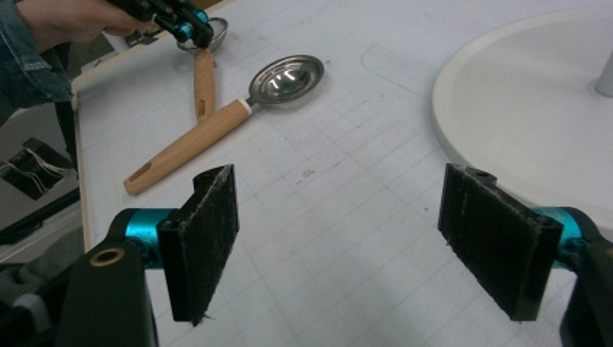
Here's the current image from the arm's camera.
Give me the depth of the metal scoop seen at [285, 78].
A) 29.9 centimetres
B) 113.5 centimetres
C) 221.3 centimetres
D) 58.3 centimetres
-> A
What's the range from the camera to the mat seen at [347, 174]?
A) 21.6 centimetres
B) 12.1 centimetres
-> A
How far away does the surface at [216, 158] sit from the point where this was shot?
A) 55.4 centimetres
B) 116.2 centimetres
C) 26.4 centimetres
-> C
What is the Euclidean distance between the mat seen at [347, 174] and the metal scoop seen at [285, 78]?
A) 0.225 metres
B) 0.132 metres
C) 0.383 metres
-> B
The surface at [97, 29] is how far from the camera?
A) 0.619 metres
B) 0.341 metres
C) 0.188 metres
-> B
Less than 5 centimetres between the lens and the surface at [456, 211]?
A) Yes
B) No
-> B
